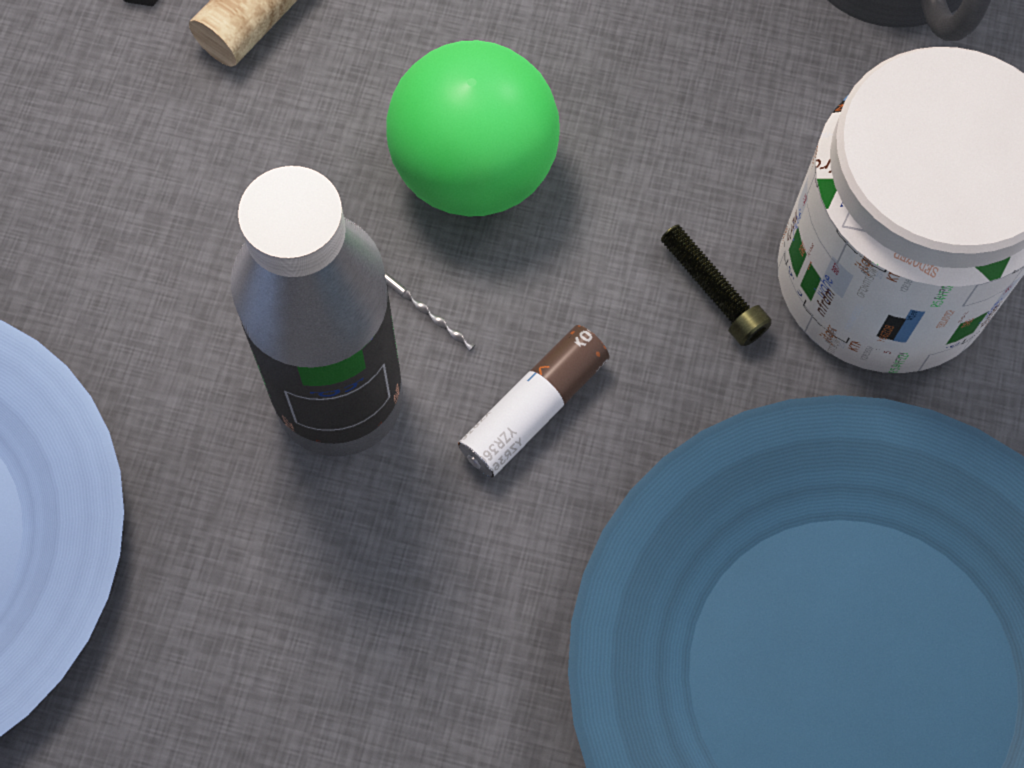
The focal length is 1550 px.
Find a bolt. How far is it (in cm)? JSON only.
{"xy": [717, 288], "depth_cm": 59.9}
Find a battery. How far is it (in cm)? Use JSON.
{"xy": [534, 400], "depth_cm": 57.4}
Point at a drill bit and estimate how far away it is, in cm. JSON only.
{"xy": [426, 310], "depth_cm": 60.3}
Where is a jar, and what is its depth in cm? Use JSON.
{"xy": [911, 212], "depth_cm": 50.7}
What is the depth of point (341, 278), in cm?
47.3
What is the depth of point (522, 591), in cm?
56.7
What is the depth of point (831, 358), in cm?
60.1
